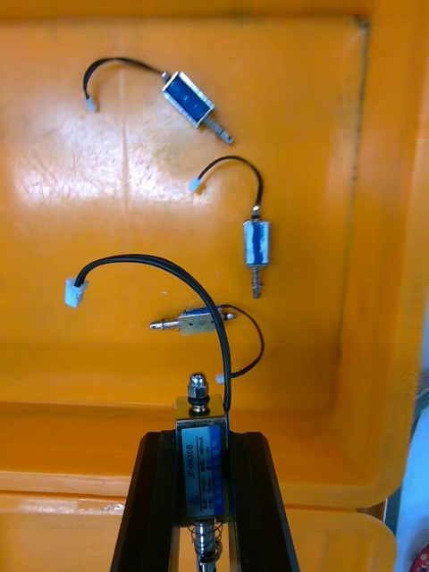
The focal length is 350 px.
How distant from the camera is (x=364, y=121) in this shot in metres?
0.220

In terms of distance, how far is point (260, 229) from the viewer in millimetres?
224

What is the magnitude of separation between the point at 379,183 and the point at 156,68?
154 mm

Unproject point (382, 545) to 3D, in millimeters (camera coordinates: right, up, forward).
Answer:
(107, -163, 210)

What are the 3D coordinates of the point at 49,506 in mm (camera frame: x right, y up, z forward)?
(-98, -144, 218)

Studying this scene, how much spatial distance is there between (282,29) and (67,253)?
0.202 metres

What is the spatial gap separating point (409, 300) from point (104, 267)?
19.2cm

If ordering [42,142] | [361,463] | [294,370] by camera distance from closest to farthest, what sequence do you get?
[361,463], [42,142], [294,370]

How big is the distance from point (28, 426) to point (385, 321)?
253 millimetres

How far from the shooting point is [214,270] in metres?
0.248

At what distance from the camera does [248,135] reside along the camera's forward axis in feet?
0.747

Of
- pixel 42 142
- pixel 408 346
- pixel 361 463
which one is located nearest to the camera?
pixel 408 346

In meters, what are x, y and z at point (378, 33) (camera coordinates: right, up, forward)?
(0.101, 0.143, 0.203)

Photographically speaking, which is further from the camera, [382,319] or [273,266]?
[273,266]

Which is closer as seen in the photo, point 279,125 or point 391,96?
point 391,96

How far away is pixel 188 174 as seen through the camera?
0.235 m

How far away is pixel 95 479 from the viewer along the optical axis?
21.3 cm

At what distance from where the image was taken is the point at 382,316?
195mm

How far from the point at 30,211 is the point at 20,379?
0.131 metres

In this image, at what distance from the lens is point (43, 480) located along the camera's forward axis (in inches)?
8.45

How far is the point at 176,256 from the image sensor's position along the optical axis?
24.7 cm

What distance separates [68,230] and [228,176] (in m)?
0.117

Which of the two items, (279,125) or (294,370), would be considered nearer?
(279,125)
